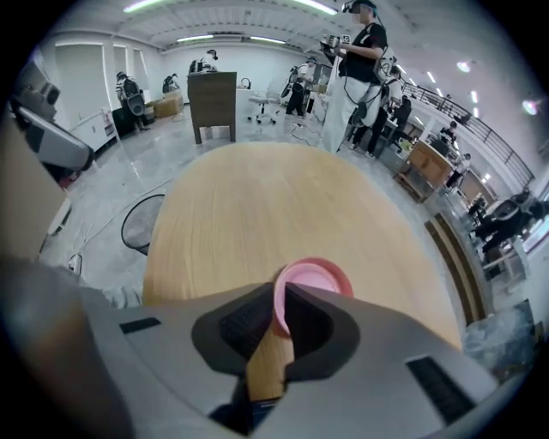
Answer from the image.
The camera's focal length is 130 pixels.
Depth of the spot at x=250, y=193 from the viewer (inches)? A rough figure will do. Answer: 8 in
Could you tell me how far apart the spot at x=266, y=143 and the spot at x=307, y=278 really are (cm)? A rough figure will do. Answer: 36 cm
